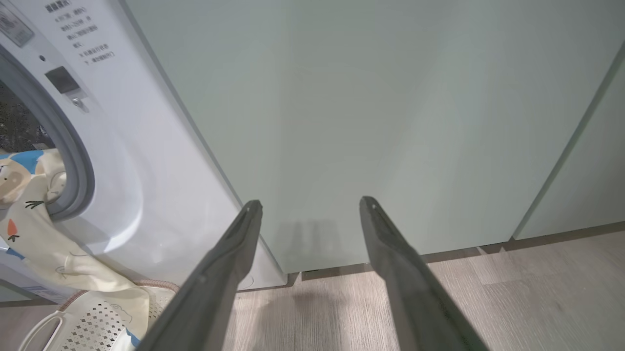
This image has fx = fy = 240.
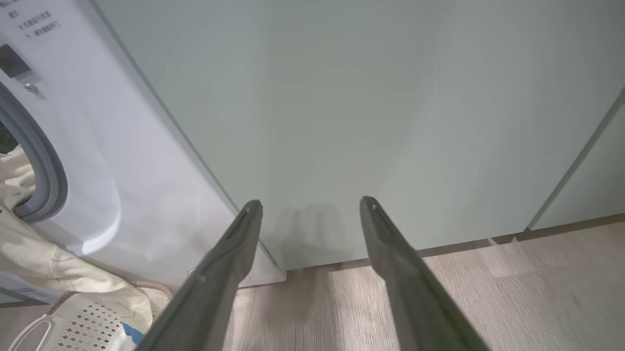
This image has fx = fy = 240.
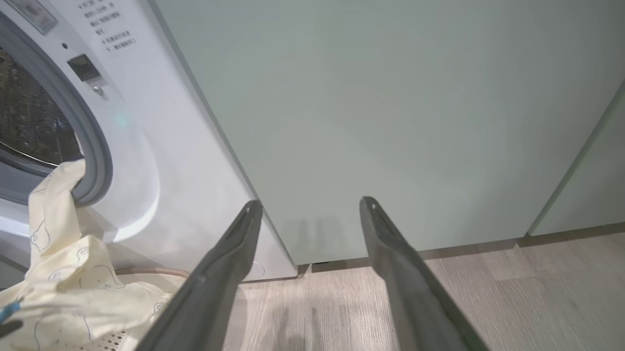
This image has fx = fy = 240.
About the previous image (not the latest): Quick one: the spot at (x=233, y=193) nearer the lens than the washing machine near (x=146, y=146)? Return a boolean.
false

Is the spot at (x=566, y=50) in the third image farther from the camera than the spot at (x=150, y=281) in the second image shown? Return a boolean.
false

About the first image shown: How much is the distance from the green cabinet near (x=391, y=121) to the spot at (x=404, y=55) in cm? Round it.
around 6 centimetres

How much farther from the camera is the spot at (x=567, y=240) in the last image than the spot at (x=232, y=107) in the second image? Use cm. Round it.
27 centimetres

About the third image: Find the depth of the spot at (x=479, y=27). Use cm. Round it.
around 19 centimetres

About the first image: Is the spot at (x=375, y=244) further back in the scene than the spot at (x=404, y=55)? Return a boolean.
false

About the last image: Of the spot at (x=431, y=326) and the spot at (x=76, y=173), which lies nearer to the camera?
the spot at (x=431, y=326)

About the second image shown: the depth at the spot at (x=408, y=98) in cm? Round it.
around 20 centimetres

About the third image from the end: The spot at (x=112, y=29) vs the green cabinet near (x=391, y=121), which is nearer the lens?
the spot at (x=112, y=29)

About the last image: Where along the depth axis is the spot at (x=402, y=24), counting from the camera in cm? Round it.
around 19 centimetres

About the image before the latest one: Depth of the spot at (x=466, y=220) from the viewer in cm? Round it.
around 35 centimetres

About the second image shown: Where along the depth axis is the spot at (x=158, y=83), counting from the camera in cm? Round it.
around 18 centimetres

